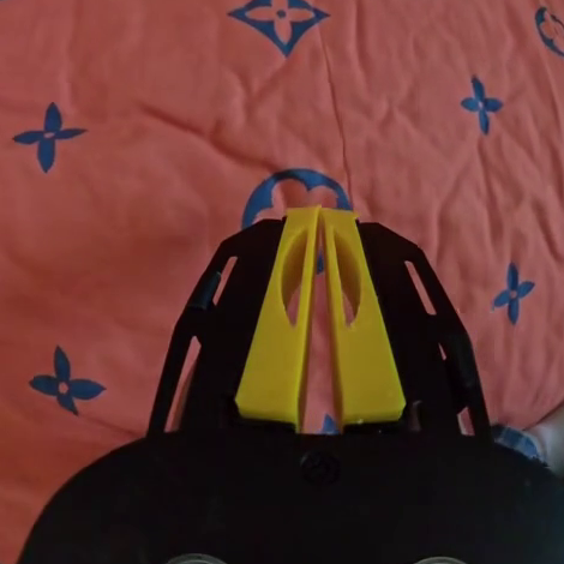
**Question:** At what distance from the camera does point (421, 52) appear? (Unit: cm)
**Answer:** 23.9 cm.

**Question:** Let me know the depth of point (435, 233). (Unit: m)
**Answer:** 0.258 m.

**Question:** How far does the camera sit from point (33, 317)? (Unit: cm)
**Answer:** 20.9 cm.

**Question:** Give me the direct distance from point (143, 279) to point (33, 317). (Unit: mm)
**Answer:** 91 mm.

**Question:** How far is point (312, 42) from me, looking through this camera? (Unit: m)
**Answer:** 0.225 m.

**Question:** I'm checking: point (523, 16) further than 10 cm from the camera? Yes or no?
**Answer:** Yes.

